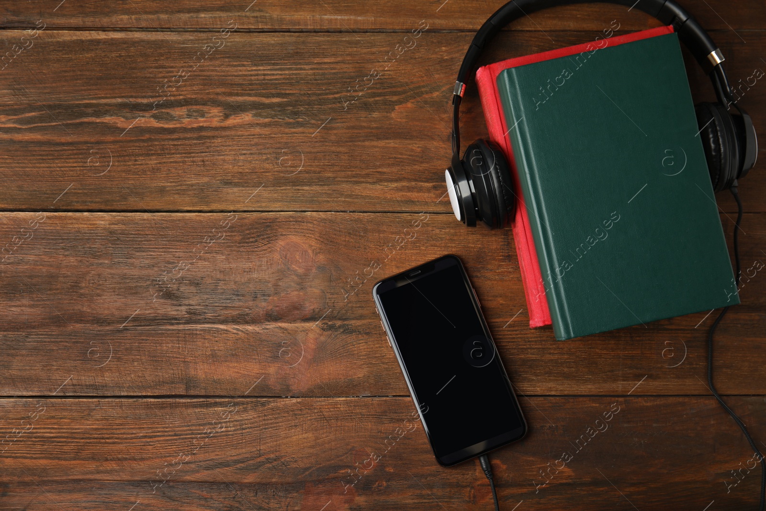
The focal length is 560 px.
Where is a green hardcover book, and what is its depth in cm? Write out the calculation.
Location: (616, 187)
Endpoints: (582, 53), (651, 320)
Apparent span = √((651 − 582)² + (320 − 53)²) = 276 px
Physical span ≈ 19.7 cm
Depth = focal length × physical span ÷ apparent span = 560 × 19.7 ÷ 276 = 40.0 cm
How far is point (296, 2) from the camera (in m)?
0.477
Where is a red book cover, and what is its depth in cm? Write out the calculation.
Location: (505, 145)
Endpoints: (531, 327), (551, 51)
Apparent span = √((551 − 531)² + (327 − 51)²) = 277 px
Physical span ≈ 21.8 cm
Depth = focal length × physical span ÷ apparent span = 560 × 21.8 ÷ 277 = 44.1 cm
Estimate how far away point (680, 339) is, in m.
0.469
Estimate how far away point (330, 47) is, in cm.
47.6
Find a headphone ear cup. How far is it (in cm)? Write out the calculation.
Location: (718, 143)
Endpoints: (711, 103), (727, 188)
Apparent span = √((727 − 711)² + (188 − 103)²) = 86 px
Physical span ≈ 6.4 cm
Depth = focal length × physical span ÷ apparent span = 560 × 6.4 ÷ 86 = 41.7 cm
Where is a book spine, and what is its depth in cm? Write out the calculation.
Location: (535, 203)
Endpoints: (507, 70), (565, 338)
Apparent span = √((565 − 507)² + (338 − 70)²) = 274 px
Physical span ≈ 19.9 cm
Depth = focal length × physical span ÷ apparent span = 560 × 19.9 ÷ 274 = 40.7 cm
